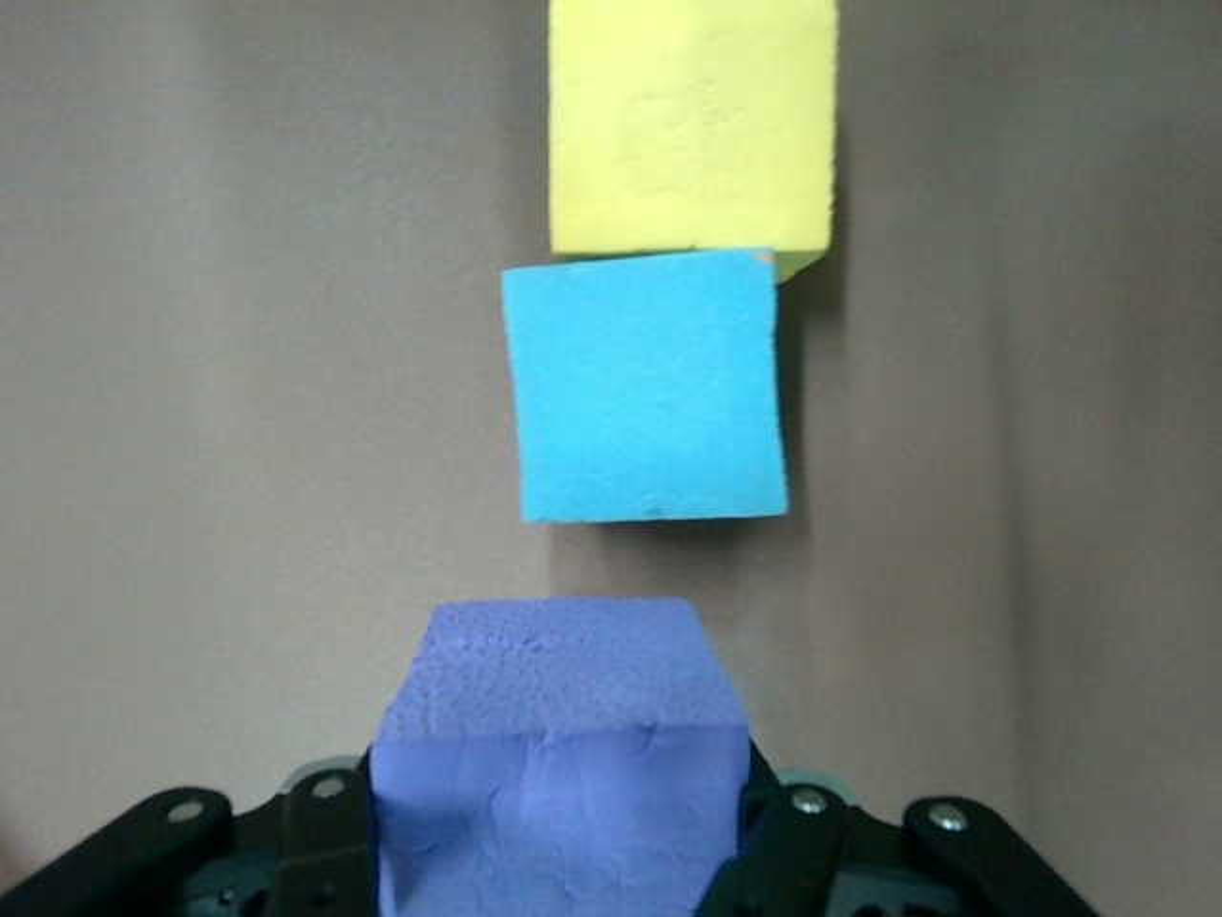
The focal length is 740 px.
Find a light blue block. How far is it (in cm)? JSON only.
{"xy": [642, 358], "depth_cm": 16.6}
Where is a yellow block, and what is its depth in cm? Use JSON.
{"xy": [694, 106], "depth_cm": 16.3}
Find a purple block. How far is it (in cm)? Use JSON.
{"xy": [562, 746], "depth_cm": 10.8}
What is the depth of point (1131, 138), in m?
0.216
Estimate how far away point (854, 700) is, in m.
0.240
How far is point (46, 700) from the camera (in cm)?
24.4
